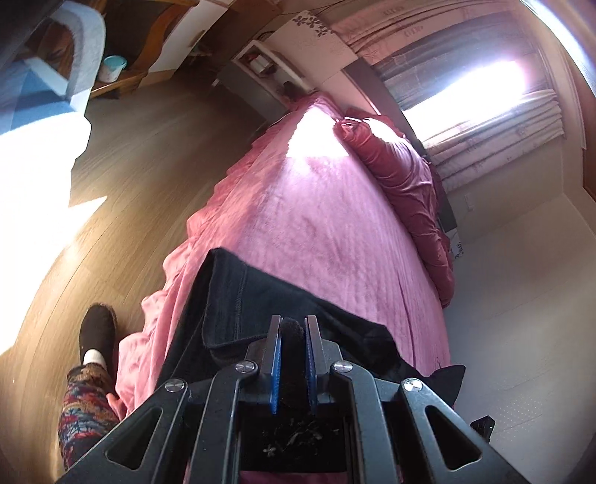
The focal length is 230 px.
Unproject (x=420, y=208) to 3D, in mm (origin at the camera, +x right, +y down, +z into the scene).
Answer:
(745, -305, 1175)

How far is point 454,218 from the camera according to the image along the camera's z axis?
1995 mm

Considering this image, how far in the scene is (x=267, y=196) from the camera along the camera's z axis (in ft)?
1.25

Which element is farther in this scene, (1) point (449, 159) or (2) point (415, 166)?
(1) point (449, 159)

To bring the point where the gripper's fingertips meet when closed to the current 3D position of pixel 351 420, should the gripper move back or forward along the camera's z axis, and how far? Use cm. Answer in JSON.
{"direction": "back", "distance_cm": 7.7}

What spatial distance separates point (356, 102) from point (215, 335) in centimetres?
181.2

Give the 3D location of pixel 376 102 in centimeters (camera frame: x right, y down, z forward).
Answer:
(62.2, -119.0, 135.5)

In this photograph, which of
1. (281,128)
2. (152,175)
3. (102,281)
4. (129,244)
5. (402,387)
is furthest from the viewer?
(281,128)

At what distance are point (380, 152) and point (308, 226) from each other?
0.83 meters

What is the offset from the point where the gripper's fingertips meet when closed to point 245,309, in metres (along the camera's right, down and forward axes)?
(-0.049, 0.016, 0.096)

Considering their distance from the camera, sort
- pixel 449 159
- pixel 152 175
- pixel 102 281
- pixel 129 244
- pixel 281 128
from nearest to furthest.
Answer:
pixel 102 281, pixel 129 244, pixel 152 175, pixel 281 128, pixel 449 159

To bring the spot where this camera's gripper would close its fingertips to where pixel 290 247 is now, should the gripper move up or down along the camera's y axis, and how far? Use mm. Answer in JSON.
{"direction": "up", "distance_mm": 54}

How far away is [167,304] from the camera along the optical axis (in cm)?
29.9

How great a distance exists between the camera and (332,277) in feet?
1.30

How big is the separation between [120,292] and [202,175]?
59.6cm

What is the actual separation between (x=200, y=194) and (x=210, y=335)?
0.79m

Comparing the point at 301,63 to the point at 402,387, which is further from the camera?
the point at 301,63

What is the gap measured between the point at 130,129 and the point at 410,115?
193.0cm

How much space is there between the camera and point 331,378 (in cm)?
7.6

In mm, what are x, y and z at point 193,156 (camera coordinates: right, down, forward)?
(-447, -461, 875)

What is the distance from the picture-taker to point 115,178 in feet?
1.86

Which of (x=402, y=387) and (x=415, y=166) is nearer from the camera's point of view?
(x=402, y=387)

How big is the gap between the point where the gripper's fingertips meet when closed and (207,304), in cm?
10.9

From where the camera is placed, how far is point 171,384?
6.4 centimetres

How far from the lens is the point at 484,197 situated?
6.108 feet

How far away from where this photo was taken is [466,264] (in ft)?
7.37

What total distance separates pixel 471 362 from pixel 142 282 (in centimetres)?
256.3
